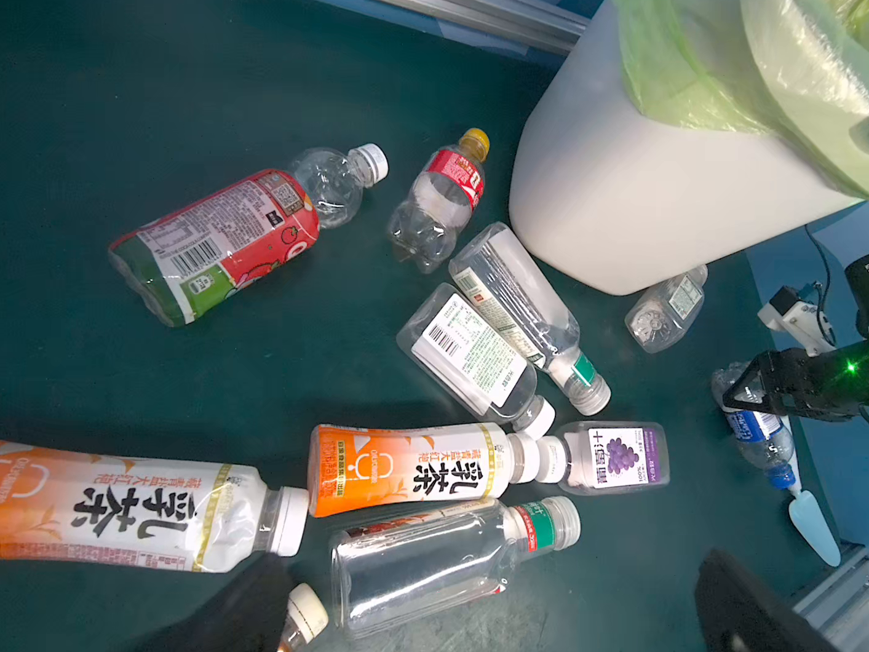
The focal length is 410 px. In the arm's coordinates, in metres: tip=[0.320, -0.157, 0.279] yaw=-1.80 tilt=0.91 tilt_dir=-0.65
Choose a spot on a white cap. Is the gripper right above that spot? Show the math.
White cap: at (296, 497)
Spot straight below the gripper: (337, 510)
Error right in the picture ≈ -0.027 m
Error up in the picture ≈ 0.008 m
Picture right, in the arm's axes = (cos(yaw), sin(yaw)) = (cos(-1.80), sin(-1.80)) = (-0.227, -0.974)
Picture up, in the arm's axes = (-sin(yaw), cos(yaw)) = (0.974, -0.227)
Move = error right * picture right + error up * picture up = -0.027 * (-0.227, -0.974) + 0.008 * (0.974, -0.227) = (0.014, 0.024) m
New position = tip + move = (0.320, -0.157) + (0.014, 0.024) = (0.334, -0.133) m
Distance to move = sqrt(0.014^2 + 0.024^2) = 0.028 m
Lined up (within 0.02 m)? 0.028 >= 0.02, so no
